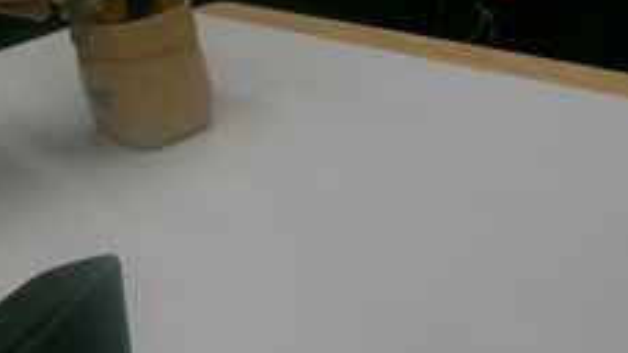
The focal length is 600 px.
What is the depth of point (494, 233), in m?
0.277
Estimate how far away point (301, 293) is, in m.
0.251
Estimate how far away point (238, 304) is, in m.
0.247
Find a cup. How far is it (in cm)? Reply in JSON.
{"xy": [144, 78], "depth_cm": 33.9}
